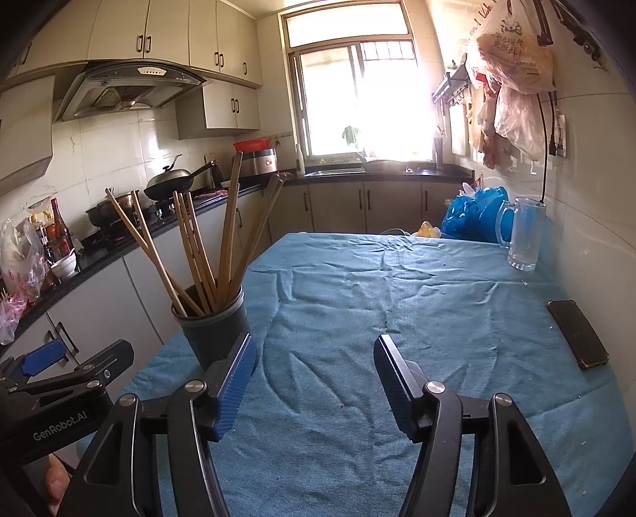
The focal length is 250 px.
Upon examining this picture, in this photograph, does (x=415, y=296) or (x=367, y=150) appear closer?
(x=415, y=296)

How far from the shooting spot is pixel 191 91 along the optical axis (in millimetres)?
1110

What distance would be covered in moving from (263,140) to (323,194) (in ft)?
2.73

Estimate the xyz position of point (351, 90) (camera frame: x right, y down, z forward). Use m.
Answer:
(0.333, -1.606, 1.662)

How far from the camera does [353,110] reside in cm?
175.5

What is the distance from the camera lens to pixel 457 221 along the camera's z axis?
2.403ft

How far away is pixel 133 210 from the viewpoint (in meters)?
0.90

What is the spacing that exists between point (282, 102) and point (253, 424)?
231.4cm

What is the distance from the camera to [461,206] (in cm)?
76.7

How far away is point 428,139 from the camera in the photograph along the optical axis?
1628mm

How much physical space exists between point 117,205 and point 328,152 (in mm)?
2104

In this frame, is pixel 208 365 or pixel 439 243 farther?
pixel 439 243

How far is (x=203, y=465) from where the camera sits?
0.141 feet

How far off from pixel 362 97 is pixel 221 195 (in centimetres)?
145.9

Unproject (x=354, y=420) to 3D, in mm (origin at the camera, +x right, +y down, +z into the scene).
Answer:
(40, 141, 204)

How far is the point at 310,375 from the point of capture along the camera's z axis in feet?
0.86

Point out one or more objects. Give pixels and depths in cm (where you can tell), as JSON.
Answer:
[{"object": "black phone", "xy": [578, 334]}, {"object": "chopsticks", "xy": [198, 243], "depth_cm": 26.7}, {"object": "holder", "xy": [212, 326], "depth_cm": 21.7}, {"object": "glass mug", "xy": [523, 234]}]

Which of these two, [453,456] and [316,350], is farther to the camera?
[316,350]
